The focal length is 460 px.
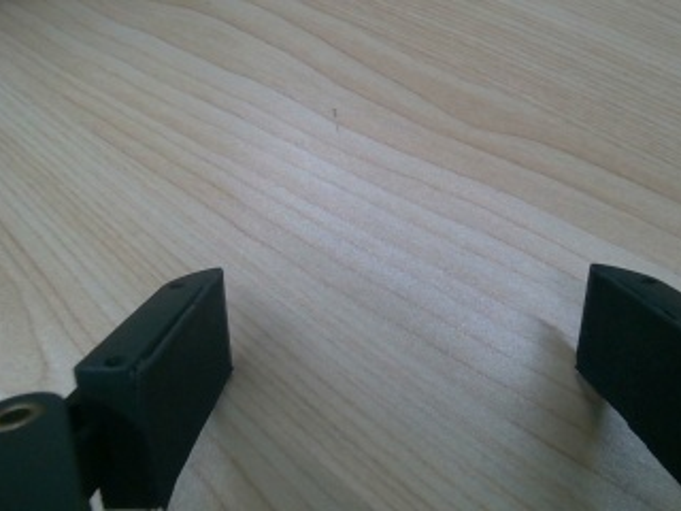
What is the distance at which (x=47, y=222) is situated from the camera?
126 mm

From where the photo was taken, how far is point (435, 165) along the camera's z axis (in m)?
0.128

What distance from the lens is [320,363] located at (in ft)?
0.341

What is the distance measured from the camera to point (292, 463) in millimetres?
95

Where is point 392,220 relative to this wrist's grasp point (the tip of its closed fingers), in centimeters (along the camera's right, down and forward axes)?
(0.0, -1.6, 0.9)

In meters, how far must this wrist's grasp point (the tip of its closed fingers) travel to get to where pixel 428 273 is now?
0.008

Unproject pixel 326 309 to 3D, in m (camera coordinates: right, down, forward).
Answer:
(-0.003, 0.013, 0.110)

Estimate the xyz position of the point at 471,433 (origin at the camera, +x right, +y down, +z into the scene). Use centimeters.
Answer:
(2.7, 3.7, 9.5)

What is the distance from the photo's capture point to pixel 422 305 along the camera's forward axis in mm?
109

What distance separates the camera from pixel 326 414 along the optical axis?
99 mm

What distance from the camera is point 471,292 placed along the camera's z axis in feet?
0.361

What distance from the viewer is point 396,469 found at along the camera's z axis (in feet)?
0.304

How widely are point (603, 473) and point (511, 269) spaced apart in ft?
0.154

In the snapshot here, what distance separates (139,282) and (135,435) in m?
0.062

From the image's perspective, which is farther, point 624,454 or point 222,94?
point 222,94

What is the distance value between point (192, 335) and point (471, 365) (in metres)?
0.060

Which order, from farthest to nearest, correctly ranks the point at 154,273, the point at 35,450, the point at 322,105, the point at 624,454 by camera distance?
the point at 322,105 → the point at 154,273 → the point at 624,454 → the point at 35,450

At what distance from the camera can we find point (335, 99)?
0.469 ft

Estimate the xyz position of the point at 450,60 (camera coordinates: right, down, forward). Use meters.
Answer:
(0.036, -0.064, 0.149)

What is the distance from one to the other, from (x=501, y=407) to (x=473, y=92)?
9.4 cm

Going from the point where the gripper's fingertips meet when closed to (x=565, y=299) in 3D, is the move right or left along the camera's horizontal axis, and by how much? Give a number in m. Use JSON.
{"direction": "right", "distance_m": 0.039}

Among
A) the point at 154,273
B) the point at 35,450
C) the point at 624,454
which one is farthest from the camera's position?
the point at 154,273

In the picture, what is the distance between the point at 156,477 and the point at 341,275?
6.2cm

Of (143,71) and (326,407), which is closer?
(326,407)

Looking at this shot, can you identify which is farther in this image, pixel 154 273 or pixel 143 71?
pixel 143 71

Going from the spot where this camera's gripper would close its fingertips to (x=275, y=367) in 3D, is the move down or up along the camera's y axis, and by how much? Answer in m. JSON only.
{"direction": "down", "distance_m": 0.019}

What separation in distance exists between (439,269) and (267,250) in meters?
0.044
